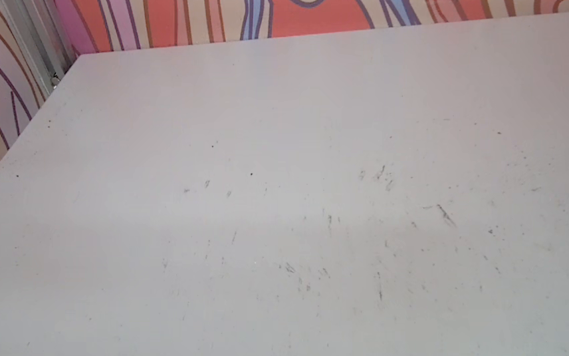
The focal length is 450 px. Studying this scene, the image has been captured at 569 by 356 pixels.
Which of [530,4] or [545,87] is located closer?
[545,87]

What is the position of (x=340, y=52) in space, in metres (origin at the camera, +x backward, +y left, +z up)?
(-0.385, -0.042, 0.091)

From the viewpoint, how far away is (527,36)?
1.213 ft

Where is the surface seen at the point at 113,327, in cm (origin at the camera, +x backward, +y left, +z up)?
(-20.7, 8.6, -7.0)

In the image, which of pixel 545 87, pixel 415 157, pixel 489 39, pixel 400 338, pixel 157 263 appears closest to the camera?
pixel 400 338

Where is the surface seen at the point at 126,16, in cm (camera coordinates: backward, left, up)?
(-45.5, 16.0, 14.7)

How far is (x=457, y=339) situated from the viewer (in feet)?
0.63

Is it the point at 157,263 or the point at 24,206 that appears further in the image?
the point at 24,206

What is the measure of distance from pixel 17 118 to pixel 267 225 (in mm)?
327

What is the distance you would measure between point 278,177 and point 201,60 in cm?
17.0

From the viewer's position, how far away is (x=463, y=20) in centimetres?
43.3

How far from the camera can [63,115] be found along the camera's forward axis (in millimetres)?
362

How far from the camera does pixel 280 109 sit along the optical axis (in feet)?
1.10

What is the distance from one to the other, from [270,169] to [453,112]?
0.12 meters

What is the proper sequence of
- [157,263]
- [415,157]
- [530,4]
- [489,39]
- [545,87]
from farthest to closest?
1. [530,4]
2. [489,39]
3. [545,87]
4. [415,157]
5. [157,263]

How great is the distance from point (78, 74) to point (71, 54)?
0.08 m

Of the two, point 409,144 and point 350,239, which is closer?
point 350,239

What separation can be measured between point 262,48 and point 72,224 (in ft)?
0.73

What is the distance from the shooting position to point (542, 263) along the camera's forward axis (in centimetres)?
21.7

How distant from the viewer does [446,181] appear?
26.4cm

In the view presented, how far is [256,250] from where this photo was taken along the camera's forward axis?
9.35 inches

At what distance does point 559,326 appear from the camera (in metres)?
0.19
